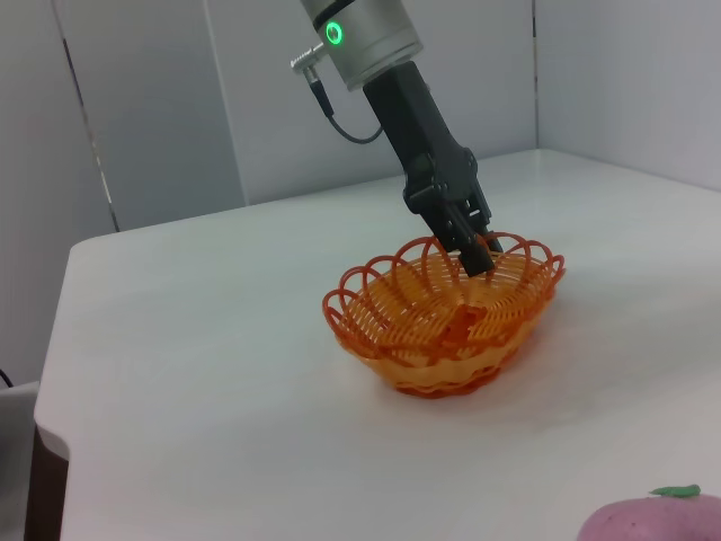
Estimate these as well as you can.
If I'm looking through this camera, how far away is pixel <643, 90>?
Depth: 70.0 centimetres.
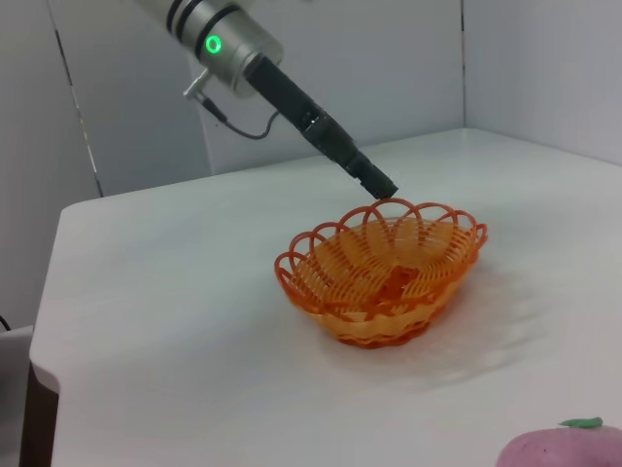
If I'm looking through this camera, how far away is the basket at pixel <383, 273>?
Depth: 41.7 centimetres.
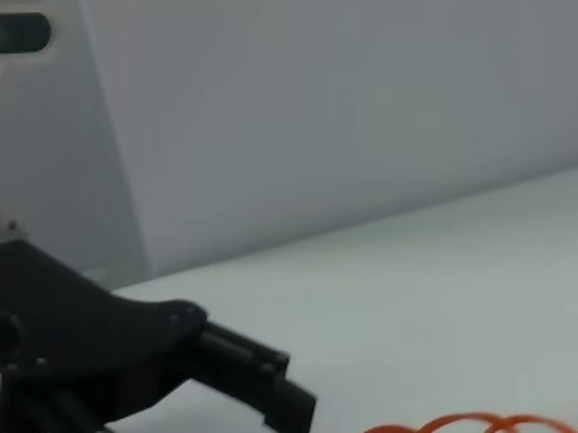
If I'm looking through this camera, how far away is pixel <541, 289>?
Depth: 63.4 centimetres.
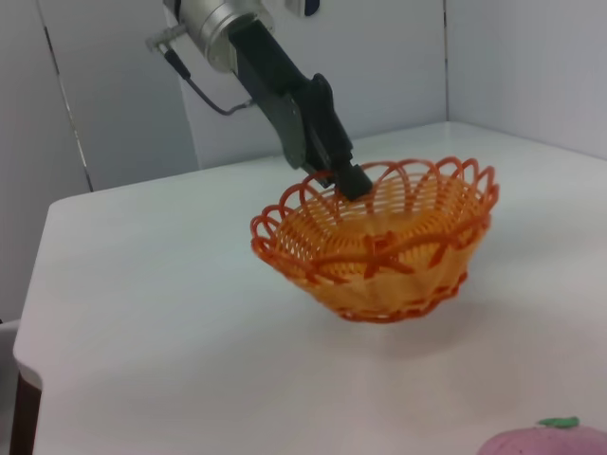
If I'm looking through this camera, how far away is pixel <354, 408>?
Depth: 30.1 centimetres.
